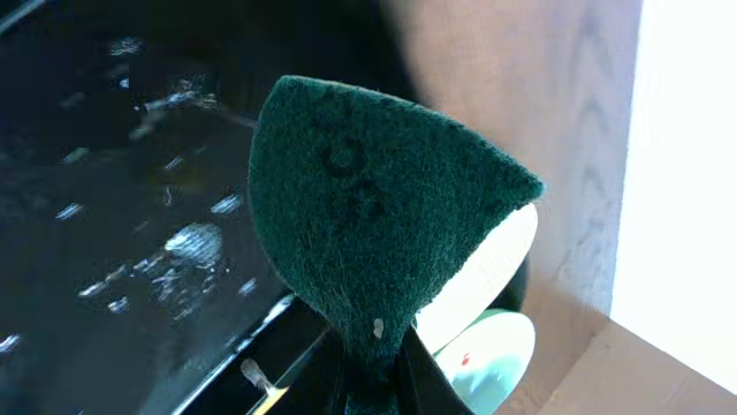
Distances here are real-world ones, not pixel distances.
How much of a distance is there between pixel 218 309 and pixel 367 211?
6.23 inches

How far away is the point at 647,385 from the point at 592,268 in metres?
0.423

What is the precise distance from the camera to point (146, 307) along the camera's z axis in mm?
185

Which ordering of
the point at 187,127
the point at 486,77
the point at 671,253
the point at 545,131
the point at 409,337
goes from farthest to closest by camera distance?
the point at 671,253, the point at 545,131, the point at 486,77, the point at 187,127, the point at 409,337

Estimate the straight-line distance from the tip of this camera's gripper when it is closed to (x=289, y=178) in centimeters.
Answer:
4.6

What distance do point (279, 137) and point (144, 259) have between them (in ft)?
0.394

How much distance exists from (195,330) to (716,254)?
28.13 inches

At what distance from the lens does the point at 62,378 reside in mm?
175

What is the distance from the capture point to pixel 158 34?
0.142m

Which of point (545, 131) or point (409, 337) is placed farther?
point (545, 131)

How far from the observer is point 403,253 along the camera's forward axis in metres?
0.087

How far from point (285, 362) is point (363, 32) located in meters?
0.189

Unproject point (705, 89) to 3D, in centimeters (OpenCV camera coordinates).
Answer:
(33.5, -11.9, 37.1)

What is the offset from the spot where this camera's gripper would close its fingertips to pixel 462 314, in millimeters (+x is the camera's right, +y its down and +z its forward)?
(89, 68, 264)

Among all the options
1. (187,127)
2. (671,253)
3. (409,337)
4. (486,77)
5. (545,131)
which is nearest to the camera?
(409,337)

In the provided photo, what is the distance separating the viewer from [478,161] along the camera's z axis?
9.3 centimetres

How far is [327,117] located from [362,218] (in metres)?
0.027

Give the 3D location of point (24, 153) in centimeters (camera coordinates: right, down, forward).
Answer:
(-12.4, -2.0, 13.3)

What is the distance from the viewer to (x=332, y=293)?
9.1 cm

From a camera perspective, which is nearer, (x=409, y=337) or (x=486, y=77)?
(x=409, y=337)

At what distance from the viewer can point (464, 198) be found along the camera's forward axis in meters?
0.092

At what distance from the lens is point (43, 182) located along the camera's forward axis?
0.457 feet

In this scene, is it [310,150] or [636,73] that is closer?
[310,150]

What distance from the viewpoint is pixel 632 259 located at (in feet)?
2.353

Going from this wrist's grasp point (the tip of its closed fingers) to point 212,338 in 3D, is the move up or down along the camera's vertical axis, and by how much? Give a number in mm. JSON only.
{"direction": "down", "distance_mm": 42}

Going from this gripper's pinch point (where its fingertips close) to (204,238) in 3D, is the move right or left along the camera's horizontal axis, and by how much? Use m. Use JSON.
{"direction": "left", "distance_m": 0.083}

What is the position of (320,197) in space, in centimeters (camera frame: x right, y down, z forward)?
(-1.3, -0.3, 9.3)
